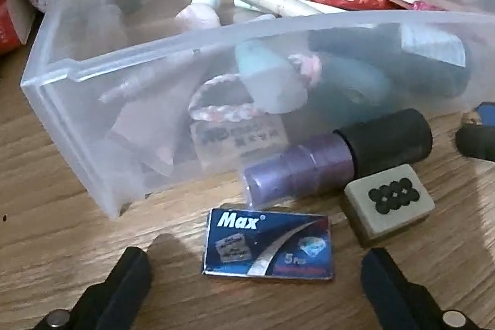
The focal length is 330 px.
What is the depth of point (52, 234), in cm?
12.4
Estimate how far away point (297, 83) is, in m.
0.109
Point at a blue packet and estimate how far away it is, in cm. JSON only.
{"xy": [246, 244], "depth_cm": 12.0}
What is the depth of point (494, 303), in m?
0.111
